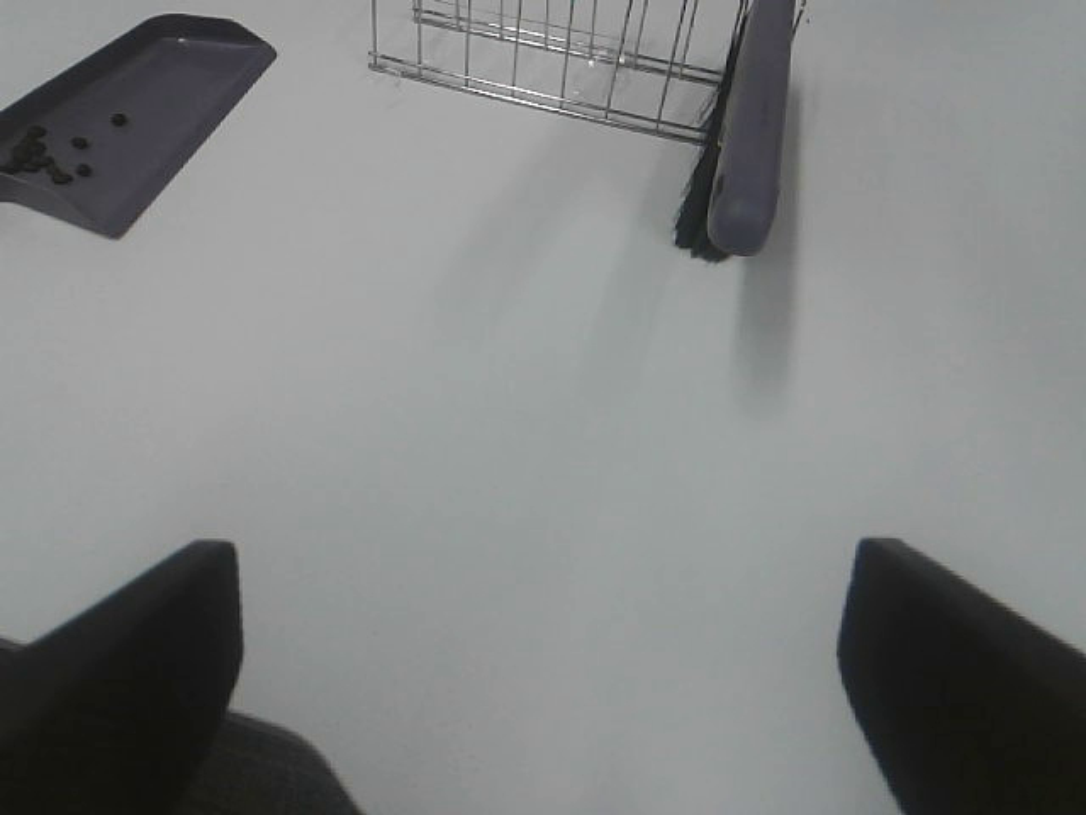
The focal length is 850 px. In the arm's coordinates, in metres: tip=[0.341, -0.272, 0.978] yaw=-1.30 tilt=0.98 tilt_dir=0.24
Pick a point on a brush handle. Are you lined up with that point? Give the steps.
Brush handle: at (752, 136)
Going straight down, the gripper lands: below the picture
Error right in the picture: about 0.107 m
Error up in the picture: about 0.266 m
Picture right, in the arm's axes = (cos(yaw), sin(yaw)) = (cos(-1.30), sin(-1.30)) = (0.267, -0.964)
Picture up, in the arm's axes = (-sin(yaw), cos(yaw)) = (0.964, 0.267)
Move = error right * picture right + error up * picture up = 0.107 * (0.267, -0.964) + 0.266 * (0.964, 0.267) = (0.285, -0.032) m
Goal = tip + move = (0.341, -0.272) + (0.285, -0.032) = (0.626, -0.304) m
Distance to move = sqrt(0.285^2 + (-0.032)^2) = 0.287 m
Lined up (within 0.02 m)? 0.287 >= 0.02, so no
